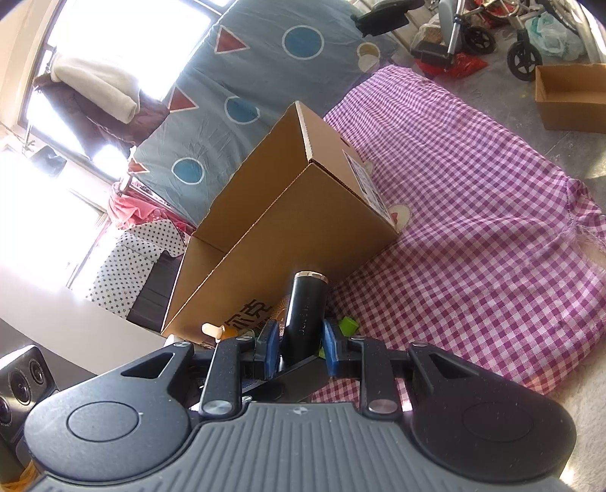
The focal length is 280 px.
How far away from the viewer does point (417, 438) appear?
44 mm

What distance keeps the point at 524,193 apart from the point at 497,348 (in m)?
0.11

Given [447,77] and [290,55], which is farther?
[290,55]

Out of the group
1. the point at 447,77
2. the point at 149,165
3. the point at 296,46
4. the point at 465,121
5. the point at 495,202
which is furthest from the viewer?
the point at 149,165

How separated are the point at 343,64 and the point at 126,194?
65.01 inches

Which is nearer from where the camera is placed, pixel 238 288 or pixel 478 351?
pixel 478 351

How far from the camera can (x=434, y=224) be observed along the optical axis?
0.704 ft

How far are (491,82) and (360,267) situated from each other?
1120mm

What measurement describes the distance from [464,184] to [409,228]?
2.51 inches

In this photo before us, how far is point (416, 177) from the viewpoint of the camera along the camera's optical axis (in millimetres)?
255

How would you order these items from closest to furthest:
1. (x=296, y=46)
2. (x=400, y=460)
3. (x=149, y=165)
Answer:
(x=400, y=460) → (x=296, y=46) → (x=149, y=165)

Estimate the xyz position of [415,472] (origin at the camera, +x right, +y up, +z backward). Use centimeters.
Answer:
(2.0, -3.8, -3.6)

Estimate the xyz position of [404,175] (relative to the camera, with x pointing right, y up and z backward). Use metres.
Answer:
(0.106, 0.085, -0.271)

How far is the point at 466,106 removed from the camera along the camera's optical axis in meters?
0.23

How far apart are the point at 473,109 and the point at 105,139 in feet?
4.31

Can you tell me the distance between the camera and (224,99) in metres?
1.34

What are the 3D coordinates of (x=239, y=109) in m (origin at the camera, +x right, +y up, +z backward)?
(-0.340, 0.815, -1.384)

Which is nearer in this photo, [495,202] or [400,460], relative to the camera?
[400,460]

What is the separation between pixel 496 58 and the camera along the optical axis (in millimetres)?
774

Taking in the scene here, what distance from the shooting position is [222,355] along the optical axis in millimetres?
82

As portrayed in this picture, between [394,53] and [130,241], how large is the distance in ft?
5.53

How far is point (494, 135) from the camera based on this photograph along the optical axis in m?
0.19

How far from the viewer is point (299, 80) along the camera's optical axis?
129.1 cm
